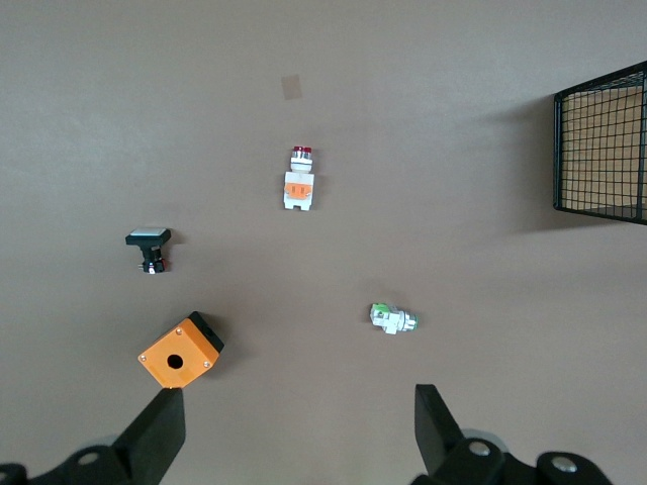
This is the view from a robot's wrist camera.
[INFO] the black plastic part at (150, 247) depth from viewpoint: 52.9 cm
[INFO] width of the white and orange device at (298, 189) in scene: 3.7 cm
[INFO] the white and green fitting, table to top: 3.9 cm
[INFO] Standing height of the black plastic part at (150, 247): 3.2 cm
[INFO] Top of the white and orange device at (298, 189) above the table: 2.9 cm
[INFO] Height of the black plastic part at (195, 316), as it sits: 2.0 cm
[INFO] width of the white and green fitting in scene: 3.8 cm
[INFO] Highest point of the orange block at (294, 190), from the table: 2.9 cm
